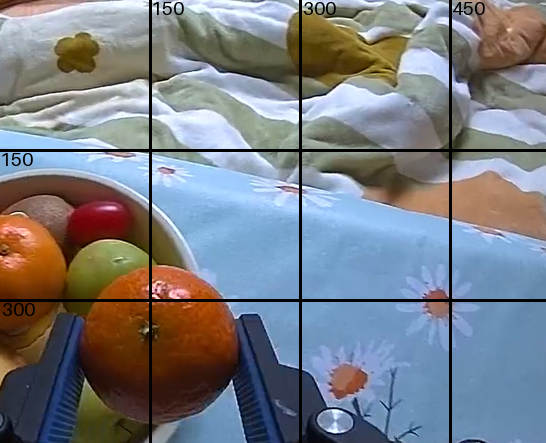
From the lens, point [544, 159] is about 59.1 cm away.
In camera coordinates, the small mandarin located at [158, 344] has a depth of 9.3 cm.
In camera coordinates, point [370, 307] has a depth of 27.9 cm.
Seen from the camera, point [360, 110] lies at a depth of 51.6 cm.
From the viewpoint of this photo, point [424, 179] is 55.6 cm away.
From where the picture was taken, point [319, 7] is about 75.5 cm away.
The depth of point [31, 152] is 32.8 cm.
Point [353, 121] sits 51.4 cm from the camera.
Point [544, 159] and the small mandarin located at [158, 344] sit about 64.9 cm from each other.
